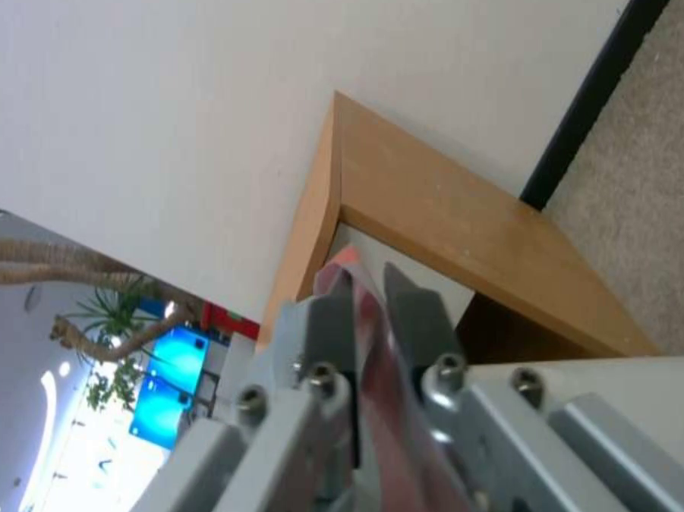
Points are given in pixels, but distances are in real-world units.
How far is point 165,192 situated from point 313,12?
14.44 inches

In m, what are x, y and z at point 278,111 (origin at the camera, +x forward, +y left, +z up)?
(0.639, 0.110, 0.188)

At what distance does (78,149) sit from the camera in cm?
66.3

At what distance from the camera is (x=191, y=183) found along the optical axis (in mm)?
690

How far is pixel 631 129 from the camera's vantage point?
57.6 cm

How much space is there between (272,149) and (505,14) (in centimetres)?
42.1

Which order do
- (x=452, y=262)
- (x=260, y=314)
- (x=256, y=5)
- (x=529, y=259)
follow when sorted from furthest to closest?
(x=260, y=314) > (x=256, y=5) > (x=529, y=259) > (x=452, y=262)

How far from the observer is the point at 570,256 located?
0.56m

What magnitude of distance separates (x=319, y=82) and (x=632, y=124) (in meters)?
0.50

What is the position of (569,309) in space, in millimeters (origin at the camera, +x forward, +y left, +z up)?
(409, -253, -44)

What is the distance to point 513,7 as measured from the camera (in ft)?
1.91

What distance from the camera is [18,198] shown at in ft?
2.30

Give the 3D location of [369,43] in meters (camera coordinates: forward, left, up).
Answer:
(0.601, -0.045, 0.260)

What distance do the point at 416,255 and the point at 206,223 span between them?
1.640 feet

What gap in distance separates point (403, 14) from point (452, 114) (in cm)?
15.2

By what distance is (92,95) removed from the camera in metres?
0.63

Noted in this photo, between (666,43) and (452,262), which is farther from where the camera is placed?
(666,43)

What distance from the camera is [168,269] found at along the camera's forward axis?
760mm

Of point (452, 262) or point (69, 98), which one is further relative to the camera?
point (69, 98)

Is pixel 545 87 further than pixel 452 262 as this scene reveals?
Yes

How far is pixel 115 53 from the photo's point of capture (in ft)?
1.98

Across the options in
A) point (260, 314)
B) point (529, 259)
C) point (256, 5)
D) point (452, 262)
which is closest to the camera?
point (452, 262)

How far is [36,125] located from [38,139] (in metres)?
0.02
